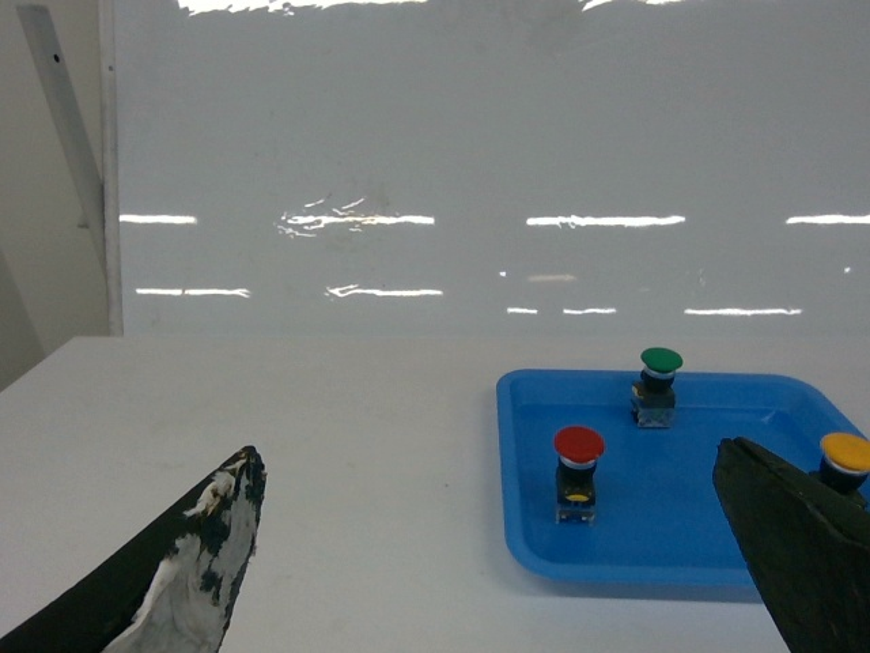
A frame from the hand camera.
- Any idea how wide the red button at x=578, y=446 is?
- The width of the red button at x=578, y=446 is 3.6 centimetres.
